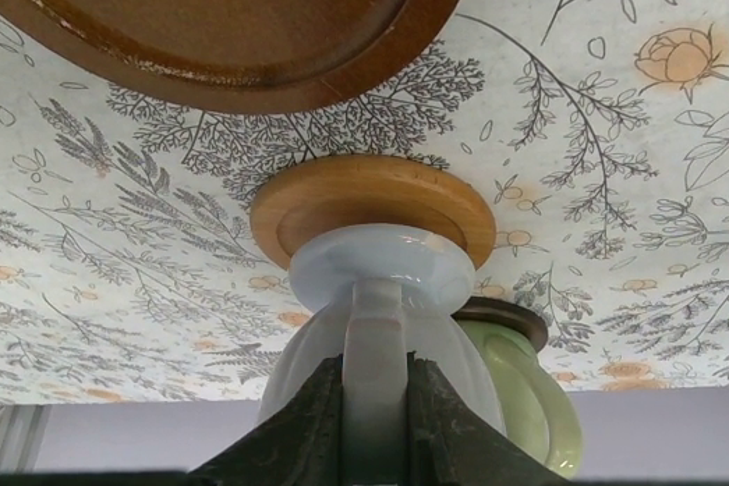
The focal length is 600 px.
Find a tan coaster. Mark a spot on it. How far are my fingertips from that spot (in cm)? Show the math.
Where the fingertips would meet: pixel (384, 371), depth ≈ 14.9 cm
Tan coaster: pixel (343, 191), depth ≈ 19.2 cm
Forward = object depth - fingertip depth = 19.2 - 14.9 = 4.3 cm
Right of the fingertips ≈ -1.4 cm
Down from the fingertips ≈ -5.2 cm
Total distance = sqrt(forward^2 + right^2 + down^2) = sqrt(4.3^2 + (-1.4)^2 + (-5.2)^2) = 6.9 cm
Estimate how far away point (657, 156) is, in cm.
17.9
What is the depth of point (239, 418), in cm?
53.5
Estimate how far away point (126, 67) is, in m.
0.143
